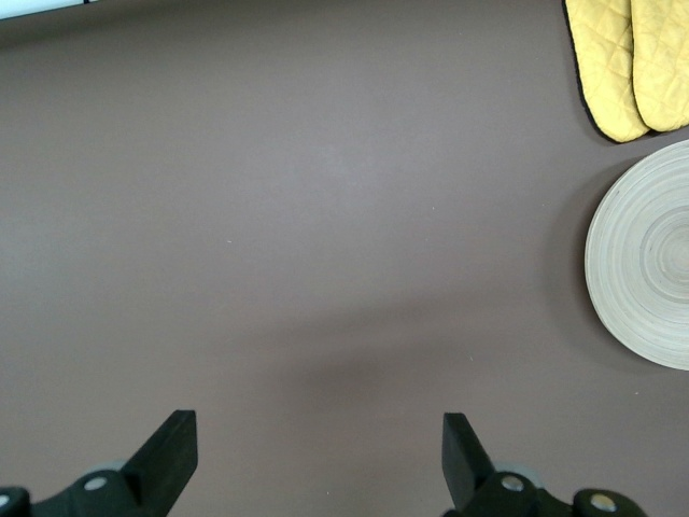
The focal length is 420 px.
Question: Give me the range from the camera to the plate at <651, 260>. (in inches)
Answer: ~21.4 inches.

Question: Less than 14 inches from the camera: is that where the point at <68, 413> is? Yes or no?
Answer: No.

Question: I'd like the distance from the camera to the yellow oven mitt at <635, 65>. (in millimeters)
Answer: ~520 millimeters.

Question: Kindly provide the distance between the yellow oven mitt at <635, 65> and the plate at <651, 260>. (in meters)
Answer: ~0.249 meters.

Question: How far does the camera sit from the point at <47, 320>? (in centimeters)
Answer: ~58.7 centimeters.

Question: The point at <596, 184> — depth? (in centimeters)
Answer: ~55.1 centimeters.

